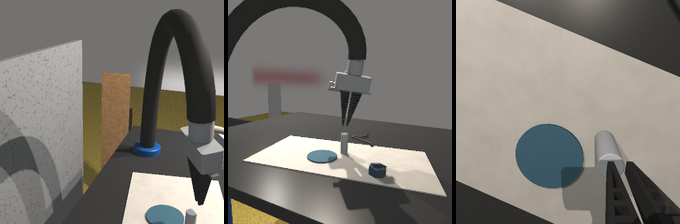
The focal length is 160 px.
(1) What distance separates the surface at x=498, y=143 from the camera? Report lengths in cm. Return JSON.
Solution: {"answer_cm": 21.7}
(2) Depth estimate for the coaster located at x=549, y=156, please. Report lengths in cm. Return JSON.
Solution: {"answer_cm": 20.7}
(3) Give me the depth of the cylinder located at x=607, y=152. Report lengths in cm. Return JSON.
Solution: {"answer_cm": 13.8}
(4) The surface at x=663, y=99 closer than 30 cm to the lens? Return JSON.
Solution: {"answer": true}
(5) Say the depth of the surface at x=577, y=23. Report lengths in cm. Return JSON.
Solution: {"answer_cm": 17.5}
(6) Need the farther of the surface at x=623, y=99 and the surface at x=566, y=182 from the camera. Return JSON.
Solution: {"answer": "surface at x=566, y=182"}
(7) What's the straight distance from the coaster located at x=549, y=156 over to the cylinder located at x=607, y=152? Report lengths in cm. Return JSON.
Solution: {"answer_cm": 9.2}
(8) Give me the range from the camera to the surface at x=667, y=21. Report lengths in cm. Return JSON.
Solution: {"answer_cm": 16.4}
